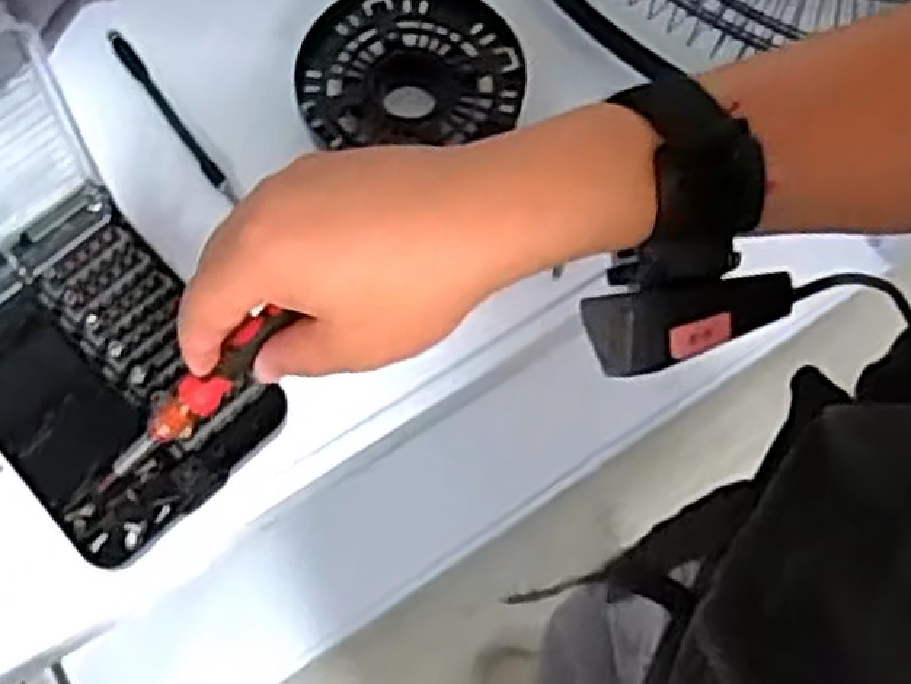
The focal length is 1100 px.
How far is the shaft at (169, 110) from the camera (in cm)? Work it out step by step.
Edge pixels: (109, 30), (236, 203)
True span ~ 11.2 cm
Span in pixels = sqrt((236 - 109)**2 + (203 - 30)**2) = 215 px
Depth = focal length * true span / span in pixels = 1100 * 11.2 / 215 = 57.3 cm
